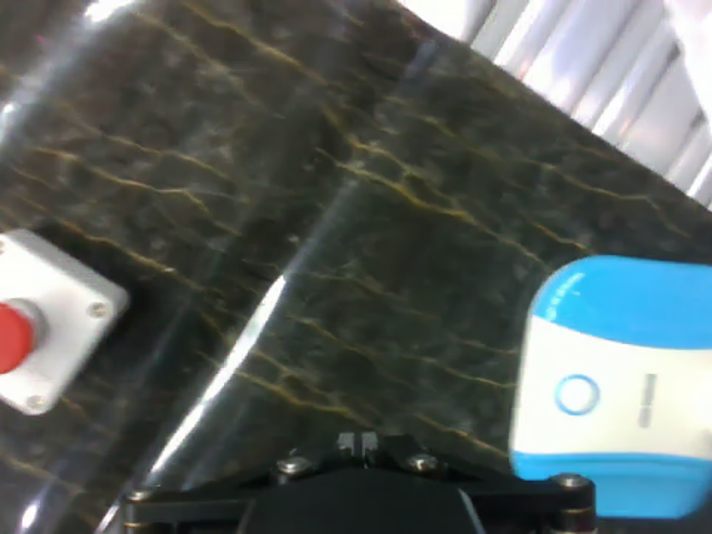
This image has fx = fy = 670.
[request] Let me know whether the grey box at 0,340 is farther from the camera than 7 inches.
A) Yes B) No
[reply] A
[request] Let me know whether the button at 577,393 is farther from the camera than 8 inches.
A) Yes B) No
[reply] A
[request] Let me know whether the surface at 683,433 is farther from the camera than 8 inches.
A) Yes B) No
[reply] A
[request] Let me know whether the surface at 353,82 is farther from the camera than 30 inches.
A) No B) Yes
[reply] A
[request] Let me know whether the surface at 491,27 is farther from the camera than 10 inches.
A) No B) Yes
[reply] B
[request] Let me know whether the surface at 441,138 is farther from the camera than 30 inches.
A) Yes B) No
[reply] B
